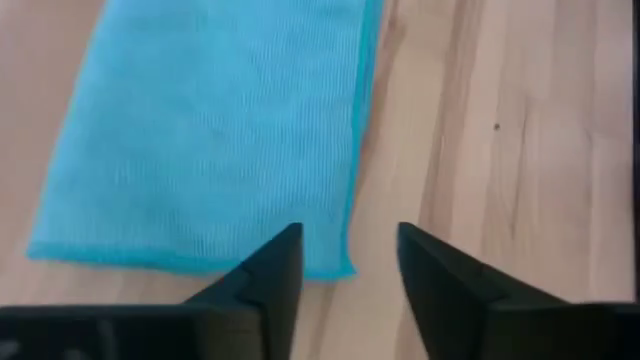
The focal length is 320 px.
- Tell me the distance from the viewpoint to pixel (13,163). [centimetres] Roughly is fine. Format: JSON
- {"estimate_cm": 14}
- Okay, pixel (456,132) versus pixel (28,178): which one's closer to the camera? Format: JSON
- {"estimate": "pixel (28,178)"}
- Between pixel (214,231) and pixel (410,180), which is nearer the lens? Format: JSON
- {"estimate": "pixel (214,231)"}
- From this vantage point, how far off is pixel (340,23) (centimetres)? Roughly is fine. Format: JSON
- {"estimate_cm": 21}
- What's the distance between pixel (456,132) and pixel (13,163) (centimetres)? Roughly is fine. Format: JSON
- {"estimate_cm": 24}
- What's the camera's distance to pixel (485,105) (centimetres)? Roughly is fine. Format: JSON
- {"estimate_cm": 23}
